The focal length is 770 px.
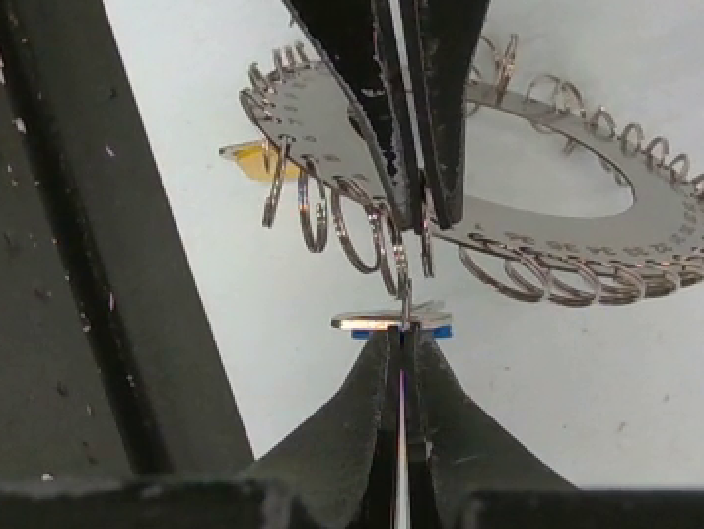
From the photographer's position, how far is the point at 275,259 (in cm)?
29.4

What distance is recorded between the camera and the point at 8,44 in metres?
0.299

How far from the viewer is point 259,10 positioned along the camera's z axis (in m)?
0.294

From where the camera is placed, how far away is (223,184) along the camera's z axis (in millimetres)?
294

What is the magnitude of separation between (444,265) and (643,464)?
4.26 inches

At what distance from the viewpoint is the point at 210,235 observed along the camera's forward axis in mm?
295

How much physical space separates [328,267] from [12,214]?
0.387 feet

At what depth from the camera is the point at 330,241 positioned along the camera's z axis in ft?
0.957

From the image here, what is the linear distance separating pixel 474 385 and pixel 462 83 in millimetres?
184

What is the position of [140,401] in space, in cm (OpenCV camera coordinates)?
(-8.0, 5.2, 30.2)

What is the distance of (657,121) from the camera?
0.290m

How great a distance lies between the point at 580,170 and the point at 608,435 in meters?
0.102

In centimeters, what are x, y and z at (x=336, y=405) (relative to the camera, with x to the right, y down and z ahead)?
(-0.2, 1.9, 10.3)

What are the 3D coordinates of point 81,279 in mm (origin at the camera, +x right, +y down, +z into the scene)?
(-101, 5, 298)

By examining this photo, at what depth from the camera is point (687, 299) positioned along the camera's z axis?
289 millimetres

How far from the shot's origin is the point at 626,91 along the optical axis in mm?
290

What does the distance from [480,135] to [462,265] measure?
0.164 feet

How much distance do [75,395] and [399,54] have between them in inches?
8.56
